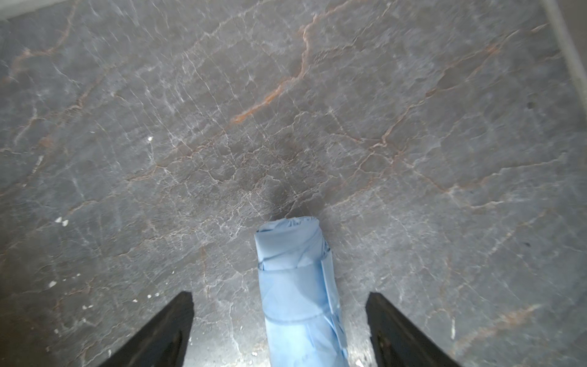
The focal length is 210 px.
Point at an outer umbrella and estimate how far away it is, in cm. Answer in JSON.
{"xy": [306, 339], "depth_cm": 12.0}
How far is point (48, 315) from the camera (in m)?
0.185
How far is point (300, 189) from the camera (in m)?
0.182
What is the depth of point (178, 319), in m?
0.081
